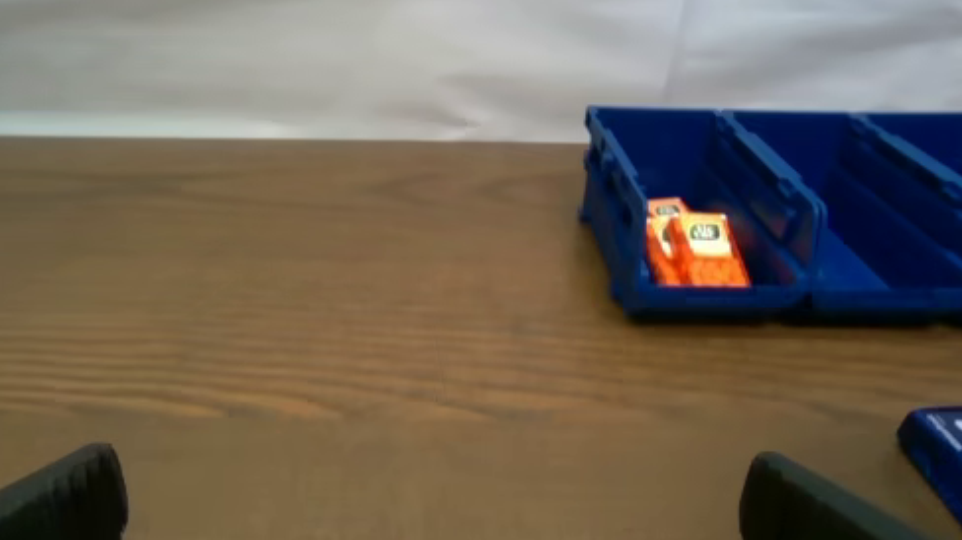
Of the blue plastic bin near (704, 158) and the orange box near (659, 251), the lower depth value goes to the orange box.
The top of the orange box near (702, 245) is 5 centimeters above the work surface.
